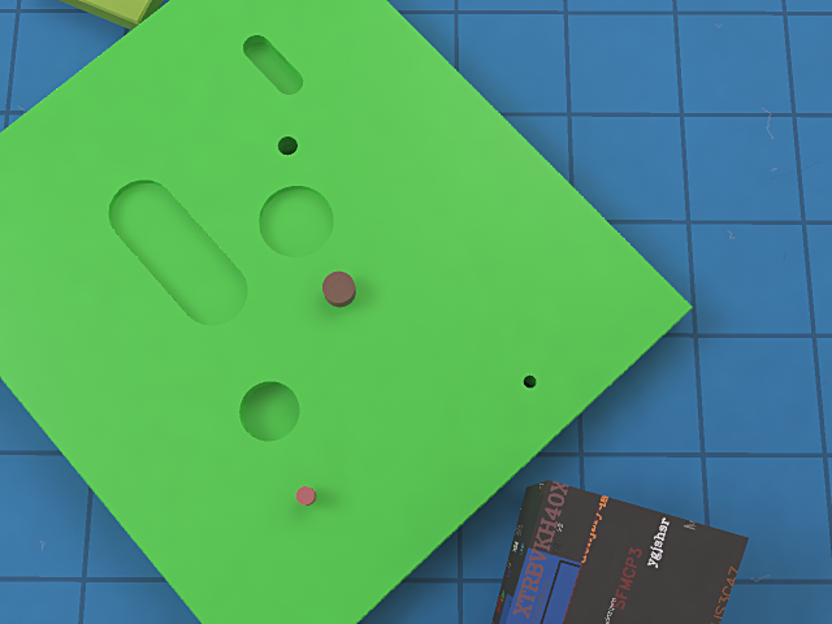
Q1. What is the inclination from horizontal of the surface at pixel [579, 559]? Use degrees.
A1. 21°

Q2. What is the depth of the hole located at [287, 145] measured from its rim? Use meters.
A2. 0.013 m

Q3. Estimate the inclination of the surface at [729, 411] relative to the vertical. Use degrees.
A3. 90°

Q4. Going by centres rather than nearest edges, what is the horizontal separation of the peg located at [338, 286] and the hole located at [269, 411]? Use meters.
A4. 0.048 m

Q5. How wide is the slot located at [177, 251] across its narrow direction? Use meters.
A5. 0.024 m

